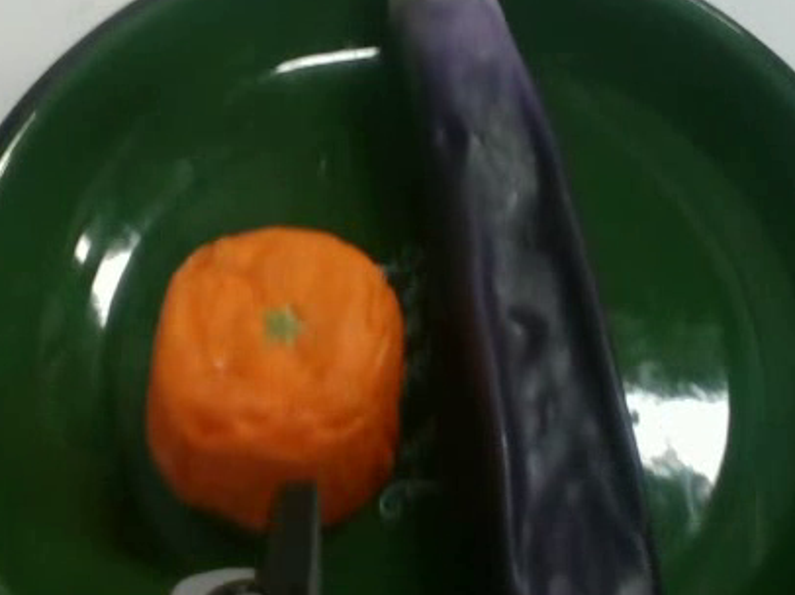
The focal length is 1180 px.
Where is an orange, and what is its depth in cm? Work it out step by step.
Location: (277, 372)
Edge pixels: (264, 527), (291, 228)
Size in pixels = √((291 − 264)² + (527 − 228)²) = 300 px
Actual size ≈ 6.3 cm
Distance = focal length × actual size ÷ size in pixels = 1180 × 6.3 ÷ 300 = 24.8 cm
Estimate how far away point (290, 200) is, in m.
0.304
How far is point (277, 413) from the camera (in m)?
0.233
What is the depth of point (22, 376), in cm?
26.8
